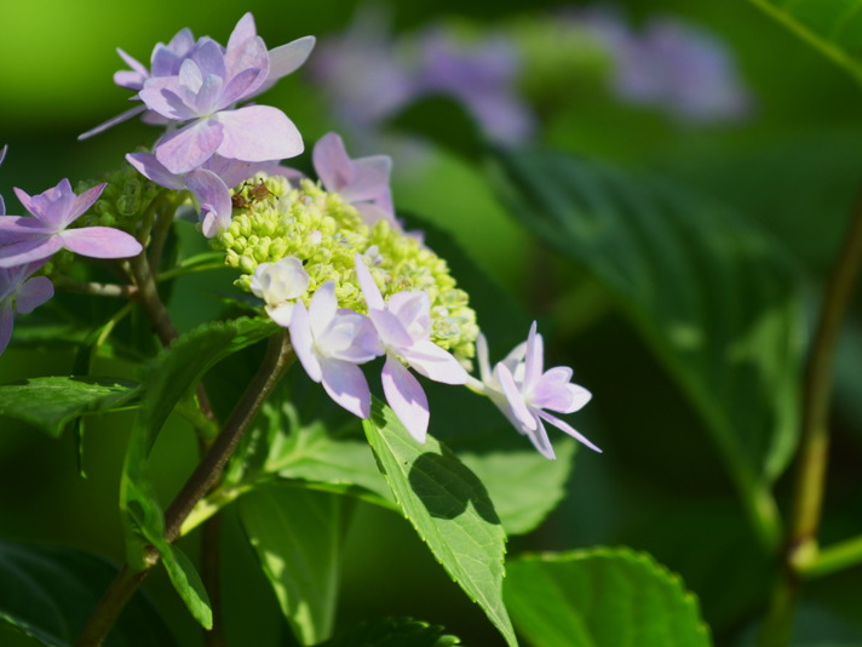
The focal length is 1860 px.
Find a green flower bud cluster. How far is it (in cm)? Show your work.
Pixel: (337, 247)
Edges: (233, 198), (473, 311)
Apparent size = √((473 − 233)² + (311 − 198)²) = 265 px
True size ≈ 4.0 cm
Depth = focal length × true size / apparent size = 1860 × 4.0 / 265 = 28.1 cm
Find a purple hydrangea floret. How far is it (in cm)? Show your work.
Pixel: (408, 350)
Edges: (361, 256), (423, 442)
Apparent size = √((423 − 361)² + (442 − 256)²) = 196 px
True size ≈ 2.8 cm
Depth = focal length × true size / apparent size = 1860 × 2.8 / 196 = 26.6 cm
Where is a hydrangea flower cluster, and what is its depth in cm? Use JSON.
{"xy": [252, 228], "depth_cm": 27.3}
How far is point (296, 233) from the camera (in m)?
0.275
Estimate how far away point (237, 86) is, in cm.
27.4
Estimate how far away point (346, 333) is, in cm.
25.9
